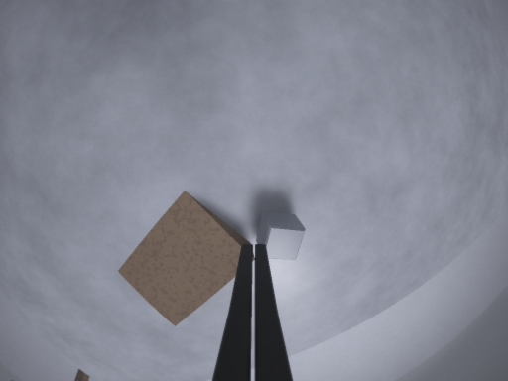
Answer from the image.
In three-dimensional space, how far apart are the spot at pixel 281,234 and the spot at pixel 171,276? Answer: ~10.9 centimeters
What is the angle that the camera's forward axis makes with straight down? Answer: ~21°
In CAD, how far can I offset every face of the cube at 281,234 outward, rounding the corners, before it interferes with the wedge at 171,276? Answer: ~0.5 centimeters
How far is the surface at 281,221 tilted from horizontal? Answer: ~90°
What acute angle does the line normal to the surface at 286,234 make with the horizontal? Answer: ~89°
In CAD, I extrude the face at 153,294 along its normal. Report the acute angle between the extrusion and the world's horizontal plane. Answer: ~71°
